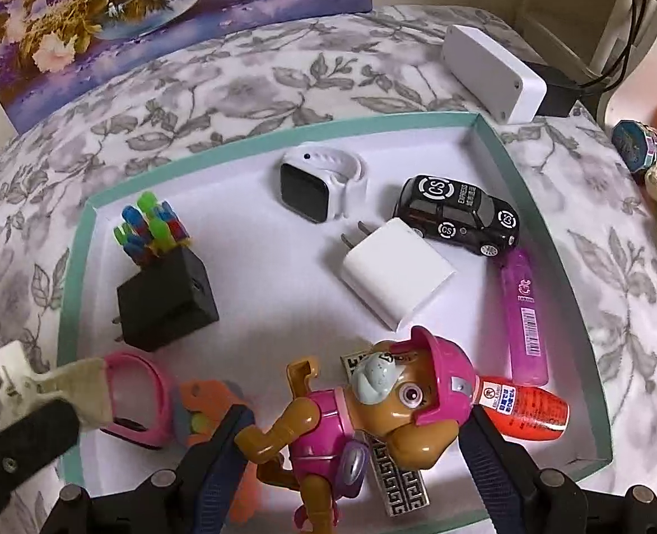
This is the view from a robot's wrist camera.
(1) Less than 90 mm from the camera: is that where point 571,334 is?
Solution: no
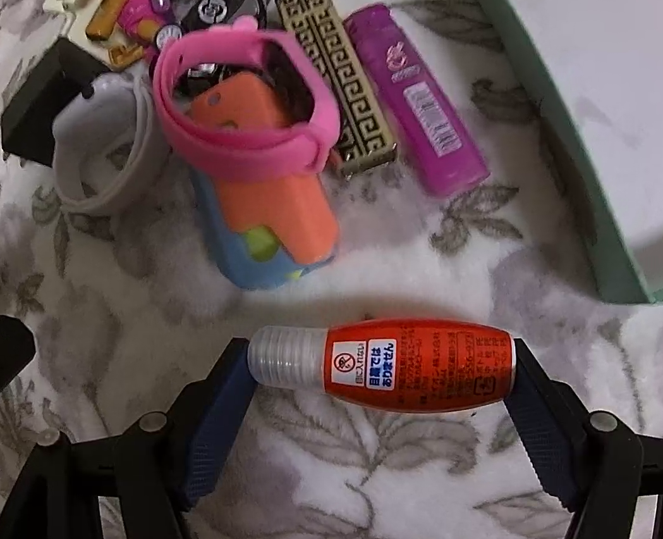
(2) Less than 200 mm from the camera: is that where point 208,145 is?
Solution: yes
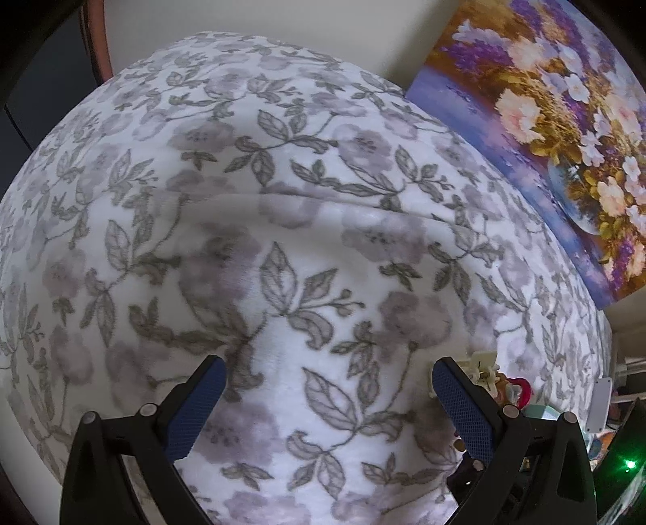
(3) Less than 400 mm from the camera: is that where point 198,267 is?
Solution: yes
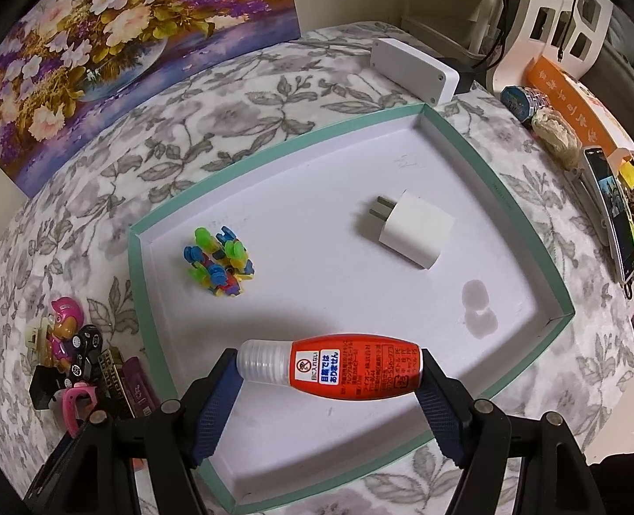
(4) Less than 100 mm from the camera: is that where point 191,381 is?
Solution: no
